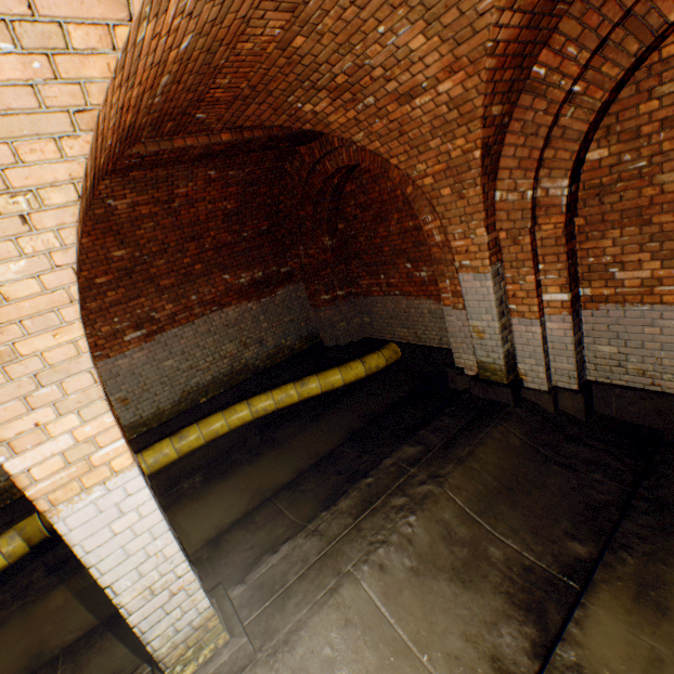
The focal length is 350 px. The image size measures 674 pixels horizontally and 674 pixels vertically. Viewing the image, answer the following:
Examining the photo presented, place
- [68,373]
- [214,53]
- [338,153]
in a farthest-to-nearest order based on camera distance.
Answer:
[338,153] > [214,53] > [68,373]

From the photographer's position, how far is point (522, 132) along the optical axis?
11.5ft

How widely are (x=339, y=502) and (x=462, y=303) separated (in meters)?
3.14

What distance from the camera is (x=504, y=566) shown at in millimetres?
3091

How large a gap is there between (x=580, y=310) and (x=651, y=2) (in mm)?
2796

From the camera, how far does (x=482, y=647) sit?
2625mm

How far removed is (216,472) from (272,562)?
9.71 ft

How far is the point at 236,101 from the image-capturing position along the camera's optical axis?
3.67m

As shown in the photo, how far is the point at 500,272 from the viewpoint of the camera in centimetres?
434

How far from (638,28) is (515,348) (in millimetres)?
3221

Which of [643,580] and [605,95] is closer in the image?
[643,580]

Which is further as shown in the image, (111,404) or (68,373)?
(111,404)

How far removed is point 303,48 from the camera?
2922 mm

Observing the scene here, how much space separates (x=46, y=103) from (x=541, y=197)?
4.18 meters

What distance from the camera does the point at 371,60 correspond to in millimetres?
3014

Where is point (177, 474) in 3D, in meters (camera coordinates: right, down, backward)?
(-2.79, 2.39, -6.08)

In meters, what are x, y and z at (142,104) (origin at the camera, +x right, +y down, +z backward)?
(-1.39, -1.66, -2.47)

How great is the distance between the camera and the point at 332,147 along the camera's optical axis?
5733mm

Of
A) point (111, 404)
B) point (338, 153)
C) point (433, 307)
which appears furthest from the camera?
point (433, 307)

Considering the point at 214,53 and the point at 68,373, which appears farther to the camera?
the point at 214,53

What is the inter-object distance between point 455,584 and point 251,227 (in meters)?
6.72

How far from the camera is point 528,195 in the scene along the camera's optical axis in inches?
147

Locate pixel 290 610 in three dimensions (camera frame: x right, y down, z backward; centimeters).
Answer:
(-39, 232, -296)
